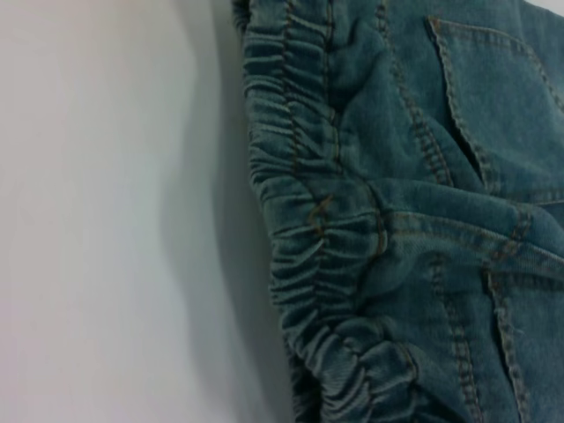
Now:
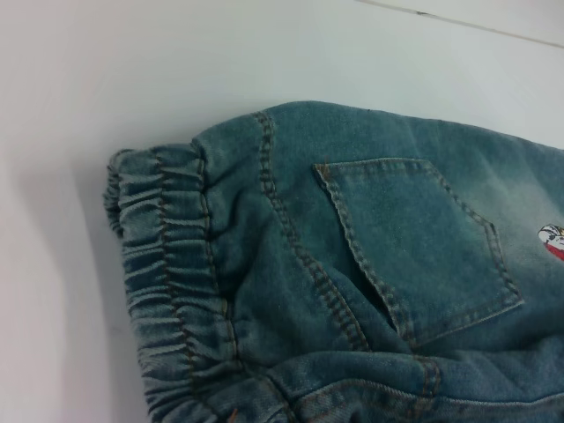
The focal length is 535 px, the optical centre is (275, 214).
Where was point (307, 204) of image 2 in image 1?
[414, 51]
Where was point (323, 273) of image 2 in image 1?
[422, 119]
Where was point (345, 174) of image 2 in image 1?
[454, 34]
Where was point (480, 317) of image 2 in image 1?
[561, 198]
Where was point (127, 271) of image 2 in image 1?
[247, 56]
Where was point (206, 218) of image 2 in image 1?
[329, 28]
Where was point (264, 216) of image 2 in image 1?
[380, 46]
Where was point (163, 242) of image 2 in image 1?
[284, 38]
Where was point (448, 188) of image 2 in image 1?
[545, 78]
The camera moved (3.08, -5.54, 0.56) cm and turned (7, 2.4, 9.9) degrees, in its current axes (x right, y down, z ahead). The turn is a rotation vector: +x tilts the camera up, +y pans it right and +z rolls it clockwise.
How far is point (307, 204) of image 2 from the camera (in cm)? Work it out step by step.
Match in image 1: (414, 51)
Lens distortion: small
With the camera's turn undone = (414, 51) rotated by (-7, -2.4, -9.9) degrees = (363, 103)
Disparity in y = 103 − 204 = -101 px
Pixels from centre = 103 − 214 = -111 px
Depth = (focal length × move down − pixels from centre × move ahead) / disparity = (535 × (-5.54) − (-111) × 0.56) / (-101) = (-2963.9 − (-62.16)) / (-101) = -2901.74 / (-101) = 28.7 cm
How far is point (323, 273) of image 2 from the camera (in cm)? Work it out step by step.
Match in image 1: (422, 119)
Lens distortion: small
With the camera's turn undone = (422, 119) rotated by (-7, -2.4, -9.9) degrees = (384, 164)
Disparity in y = 164 − 273 = -109 px
Pixels from centre = 164 − 214 = -50 px
Depth = (focal length × move down − pixels from centre × move ahead) / disparity = (535 × (-5.54) − (-50) × 0.56) / (-109) = (-2963.9 − (-28)) / (-109) = -2935.9 / (-109) = 26.9 cm
